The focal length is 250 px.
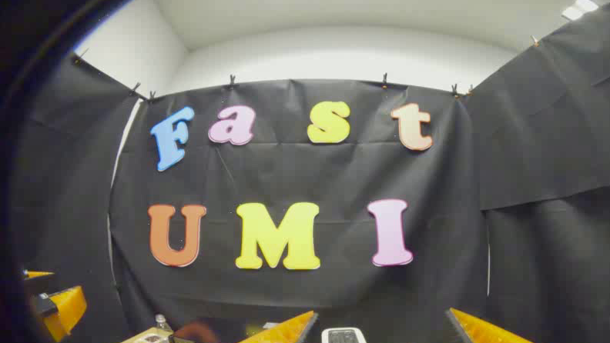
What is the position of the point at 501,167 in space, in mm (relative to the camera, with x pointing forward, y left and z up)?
(787, -794, 63)

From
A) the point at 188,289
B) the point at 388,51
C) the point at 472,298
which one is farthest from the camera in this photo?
the point at 388,51

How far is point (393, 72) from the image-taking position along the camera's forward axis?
130.3 centimetres

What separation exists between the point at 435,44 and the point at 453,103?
43.57 inches

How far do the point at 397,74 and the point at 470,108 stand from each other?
476 mm

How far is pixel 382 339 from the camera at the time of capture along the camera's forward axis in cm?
74.4

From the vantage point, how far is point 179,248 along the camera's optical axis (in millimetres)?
973

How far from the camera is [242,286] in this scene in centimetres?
90.9

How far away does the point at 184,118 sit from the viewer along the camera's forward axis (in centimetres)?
116.7

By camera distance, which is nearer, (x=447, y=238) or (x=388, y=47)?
(x=447, y=238)

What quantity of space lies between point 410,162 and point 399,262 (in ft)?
1.659

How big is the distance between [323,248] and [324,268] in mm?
95

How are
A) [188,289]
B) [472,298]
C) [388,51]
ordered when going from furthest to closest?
1. [388,51]
2. [188,289]
3. [472,298]

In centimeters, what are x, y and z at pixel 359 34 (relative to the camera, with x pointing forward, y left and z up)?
(168.6, -32.3, 128.8)

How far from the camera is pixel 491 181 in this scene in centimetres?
84.0

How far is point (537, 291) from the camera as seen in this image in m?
0.446

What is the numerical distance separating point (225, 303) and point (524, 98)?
1582 mm

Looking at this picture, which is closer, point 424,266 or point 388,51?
point 424,266

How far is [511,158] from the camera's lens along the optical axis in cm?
73.0

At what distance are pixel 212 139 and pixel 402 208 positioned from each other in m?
0.936

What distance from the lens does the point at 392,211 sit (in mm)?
946

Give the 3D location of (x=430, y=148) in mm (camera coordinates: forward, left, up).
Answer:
(1045, -573, 145)

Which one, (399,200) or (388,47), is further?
(388,47)
